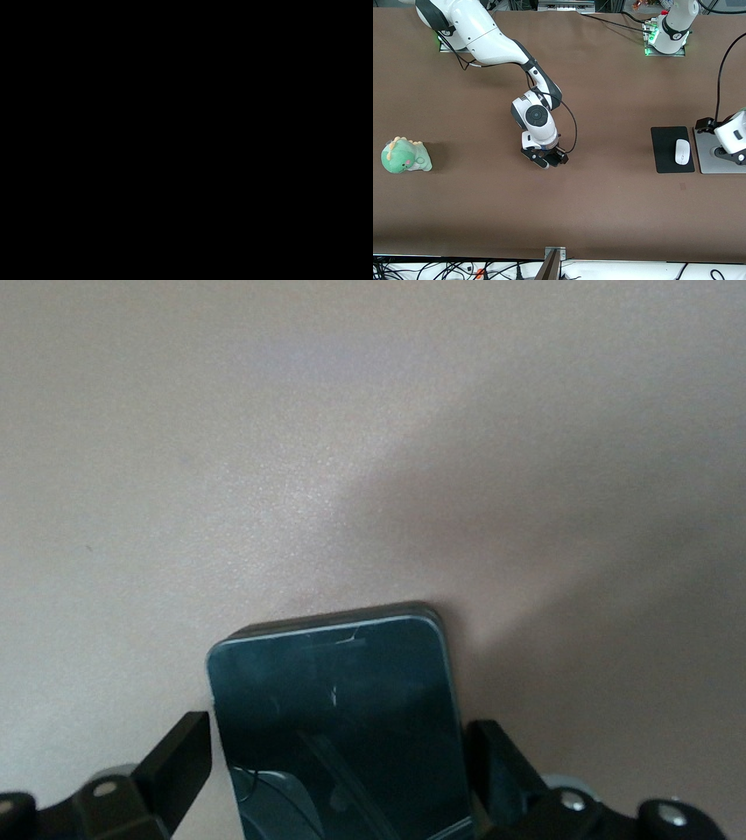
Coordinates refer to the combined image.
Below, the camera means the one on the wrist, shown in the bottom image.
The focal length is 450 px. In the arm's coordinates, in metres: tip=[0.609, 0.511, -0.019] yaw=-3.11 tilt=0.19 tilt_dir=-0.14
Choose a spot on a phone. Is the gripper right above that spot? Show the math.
Phone: at (338, 724)
Going straight down, the gripper lands at: (346, 725)
Gap right in the image ~ 0.005 m
Gap up in the image ~ 0.014 m
Image right, in the arm's axes = (cos(yaw), sin(yaw)) = (cos(-3.11), sin(-3.11)) = (-1.000, -0.032)
Image up, in the arm's axes = (-sin(yaw), cos(yaw)) = (0.032, -1.000)
Move = gap right * image right + gap up * image up = 0.005 * (-1.000, -0.032) + 0.014 * (0.032, -1.000) = (-0.005, -0.014) m
Target = tip + move = (0.609, 0.511) + (-0.005, -0.014) = (0.604, 0.497) m
Length of the move = sqrt((-0.005)**2 + (-0.014)**2) = 0.015 m
Lined up (within 0.02 m)? 0.015 < 0.02, so yes
